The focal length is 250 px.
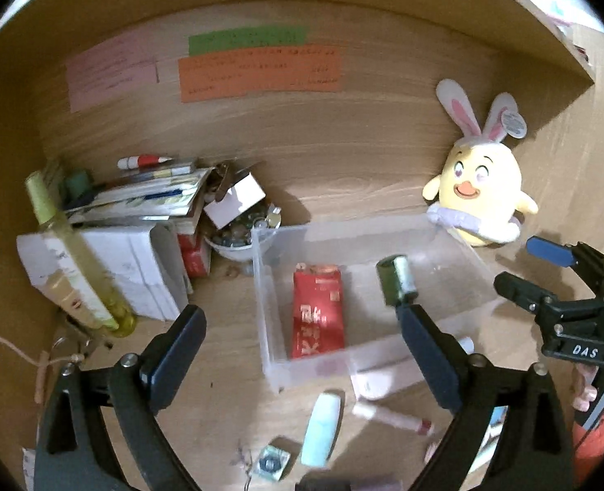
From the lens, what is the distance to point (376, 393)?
0.206 m

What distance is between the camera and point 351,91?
297mm

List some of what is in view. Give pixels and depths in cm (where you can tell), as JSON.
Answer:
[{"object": "pink tube", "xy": [394, 418], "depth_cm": 17.9}, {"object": "tall green bottle", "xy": [75, 260]}, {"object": "pale blue tube", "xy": [323, 428], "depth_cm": 17.6}, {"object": "clear plastic bin", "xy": [263, 293]}, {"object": "red packet", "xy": [319, 311], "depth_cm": 26.8}]

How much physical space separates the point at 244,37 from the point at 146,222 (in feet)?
0.798

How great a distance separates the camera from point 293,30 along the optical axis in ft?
0.744

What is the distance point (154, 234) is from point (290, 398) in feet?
0.658

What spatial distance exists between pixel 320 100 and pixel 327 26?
0.353ft

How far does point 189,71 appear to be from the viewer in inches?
9.23

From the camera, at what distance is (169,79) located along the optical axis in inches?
9.16

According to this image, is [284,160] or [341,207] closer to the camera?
[284,160]

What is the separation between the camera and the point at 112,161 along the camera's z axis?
0.892 feet

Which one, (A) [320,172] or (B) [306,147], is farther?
(A) [320,172]

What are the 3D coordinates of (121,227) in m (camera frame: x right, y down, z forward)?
(-0.172, -0.016, 0.194)

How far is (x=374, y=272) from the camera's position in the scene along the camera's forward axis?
332 millimetres

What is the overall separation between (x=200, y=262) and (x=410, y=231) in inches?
11.02

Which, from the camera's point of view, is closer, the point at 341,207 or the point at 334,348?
the point at 334,348

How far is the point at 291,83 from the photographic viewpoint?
276 millimetres

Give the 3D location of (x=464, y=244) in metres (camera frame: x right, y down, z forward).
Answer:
(0.204, 0.000, 0.269)
